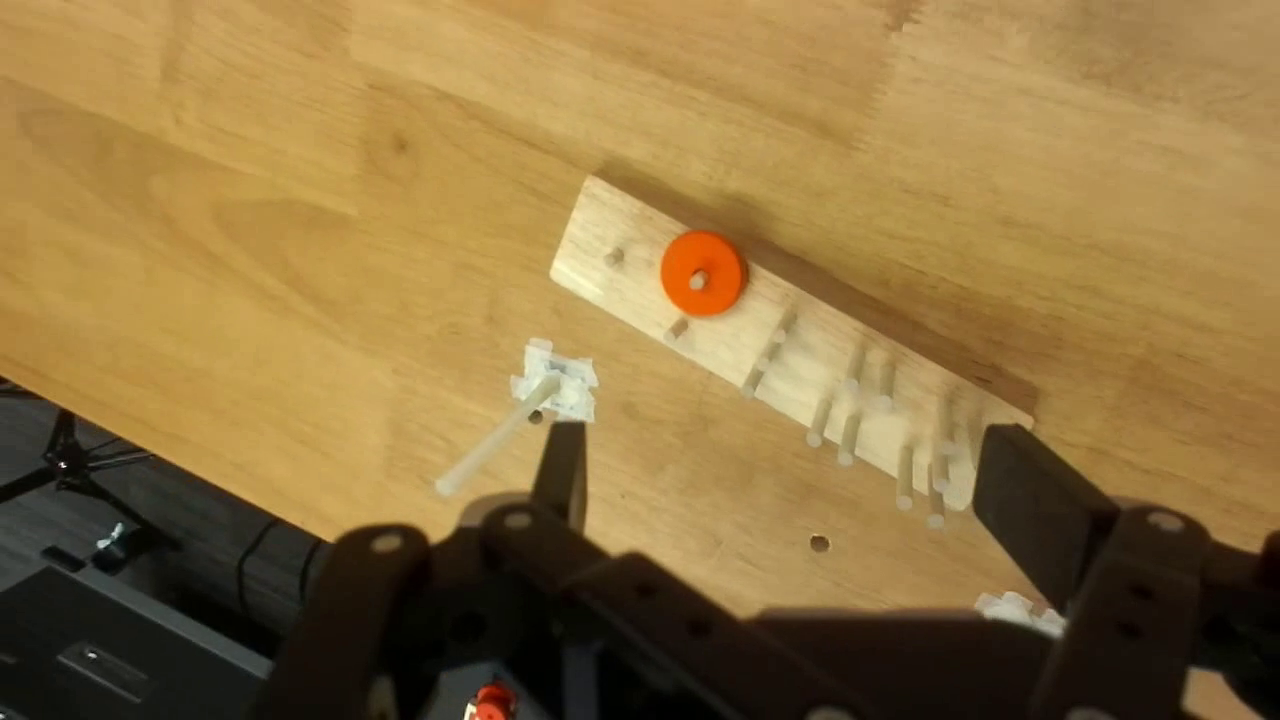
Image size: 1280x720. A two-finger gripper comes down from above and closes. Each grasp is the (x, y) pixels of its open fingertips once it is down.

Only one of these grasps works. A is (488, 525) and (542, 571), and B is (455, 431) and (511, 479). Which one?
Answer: B

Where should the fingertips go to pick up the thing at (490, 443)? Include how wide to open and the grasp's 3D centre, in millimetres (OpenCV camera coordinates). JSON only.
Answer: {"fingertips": [[458, 432], [515, 460]], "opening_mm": 29, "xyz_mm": [-69, 36, 321]}

